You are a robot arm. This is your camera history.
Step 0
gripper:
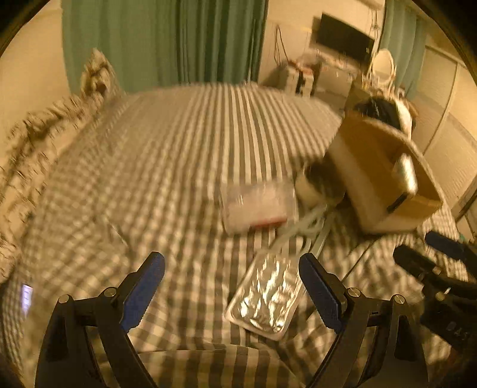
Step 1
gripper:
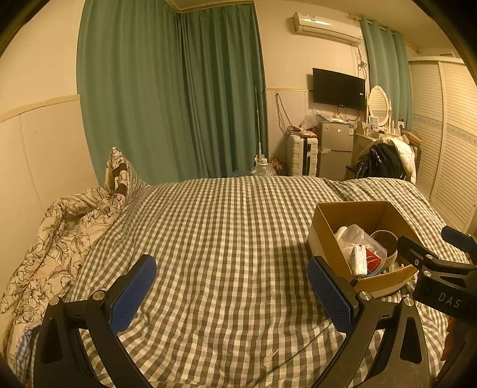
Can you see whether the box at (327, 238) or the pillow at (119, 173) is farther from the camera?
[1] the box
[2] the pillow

[2] the pillow

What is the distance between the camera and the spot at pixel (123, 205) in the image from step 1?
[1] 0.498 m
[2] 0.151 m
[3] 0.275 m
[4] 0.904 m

[1] 0.498 m

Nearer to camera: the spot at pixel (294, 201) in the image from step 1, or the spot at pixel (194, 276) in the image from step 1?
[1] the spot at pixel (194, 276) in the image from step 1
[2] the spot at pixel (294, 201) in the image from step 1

[1] the spot at pixel (194, 276) in the image from step 1

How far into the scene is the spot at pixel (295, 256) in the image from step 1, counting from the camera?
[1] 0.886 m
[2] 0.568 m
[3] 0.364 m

[3] 0.364 m

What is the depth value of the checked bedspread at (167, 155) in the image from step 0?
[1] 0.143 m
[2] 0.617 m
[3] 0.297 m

[3] 0.297 m

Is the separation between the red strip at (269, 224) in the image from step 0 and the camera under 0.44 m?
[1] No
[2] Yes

[2] Yes

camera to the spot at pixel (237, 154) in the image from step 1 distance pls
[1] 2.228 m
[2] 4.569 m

[1] 2.228 m

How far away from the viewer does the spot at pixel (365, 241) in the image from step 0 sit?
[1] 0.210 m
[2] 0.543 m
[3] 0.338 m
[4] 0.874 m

[1] 0.210 m

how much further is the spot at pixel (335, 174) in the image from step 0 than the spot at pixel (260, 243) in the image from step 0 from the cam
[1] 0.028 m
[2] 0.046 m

[2] 0.046 m

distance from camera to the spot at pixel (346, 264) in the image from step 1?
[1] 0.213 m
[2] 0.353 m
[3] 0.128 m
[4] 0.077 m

[1] 0.213 m

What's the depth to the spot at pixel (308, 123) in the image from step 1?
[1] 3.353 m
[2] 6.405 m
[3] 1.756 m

[3] 1.756 m

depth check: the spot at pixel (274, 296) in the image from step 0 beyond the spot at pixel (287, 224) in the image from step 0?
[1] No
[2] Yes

[1] No

